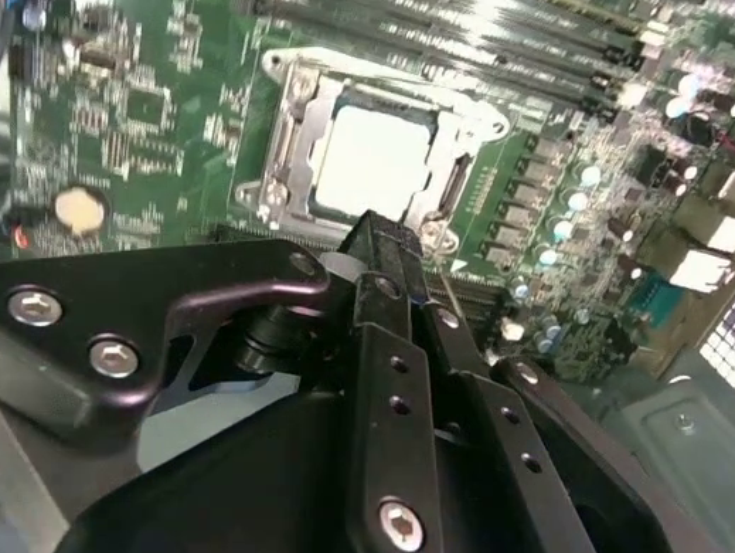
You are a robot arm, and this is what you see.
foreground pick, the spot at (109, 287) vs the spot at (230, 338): the spot at (109, 287)
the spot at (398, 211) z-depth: 24.7 cm
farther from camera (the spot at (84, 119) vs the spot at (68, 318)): the spot at (84, 119)
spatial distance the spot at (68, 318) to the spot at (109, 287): 1.0 cm
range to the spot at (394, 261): 14.8 cm
